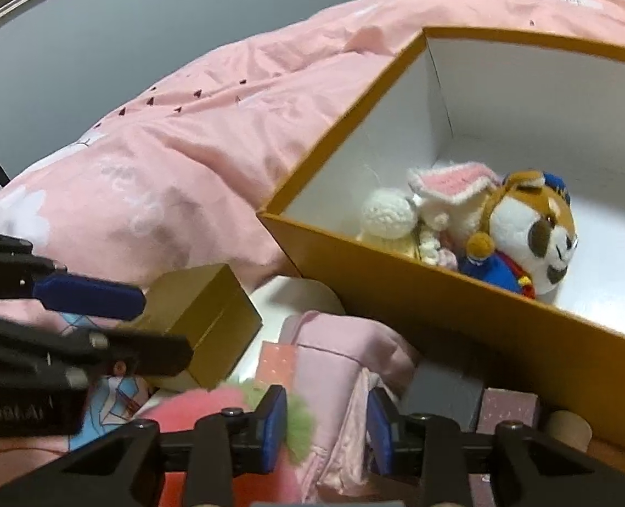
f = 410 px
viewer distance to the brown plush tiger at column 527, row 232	8.1 in.
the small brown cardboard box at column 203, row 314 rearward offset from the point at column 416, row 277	1.4 in.
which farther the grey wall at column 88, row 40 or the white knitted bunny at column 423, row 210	The grey wall.
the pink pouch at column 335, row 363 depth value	6.8 in.
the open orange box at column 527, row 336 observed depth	5.7 in.
